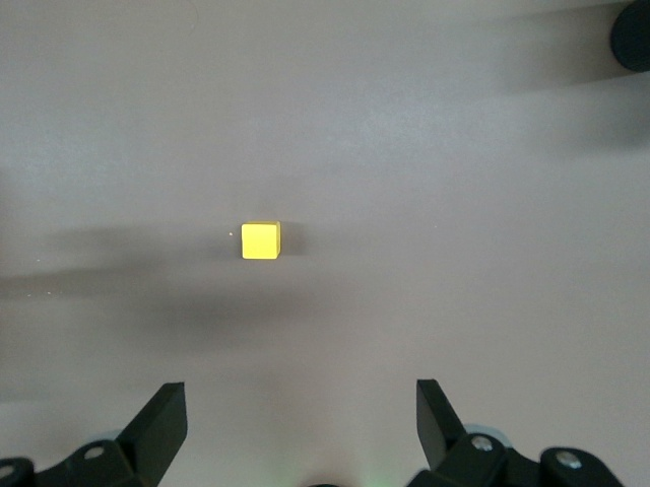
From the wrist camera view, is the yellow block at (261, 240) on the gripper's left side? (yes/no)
Yes
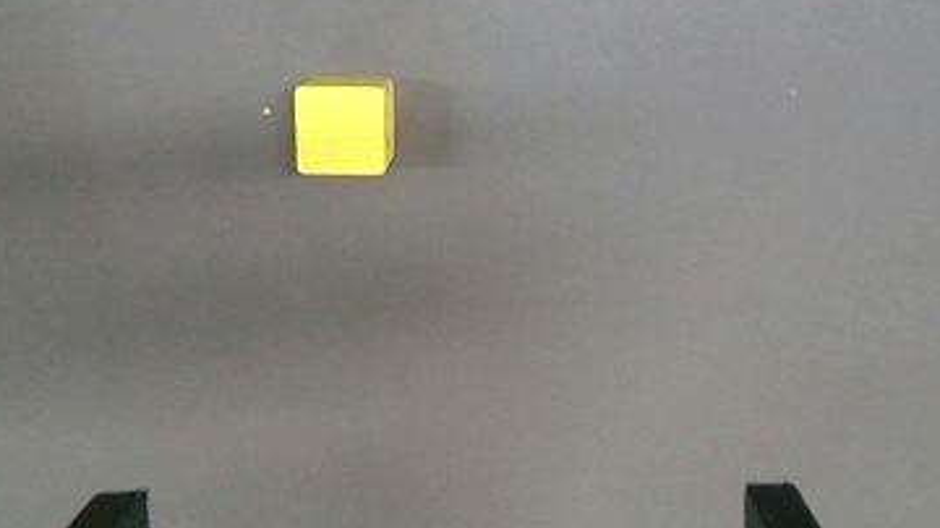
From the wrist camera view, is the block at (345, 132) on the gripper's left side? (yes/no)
Yes
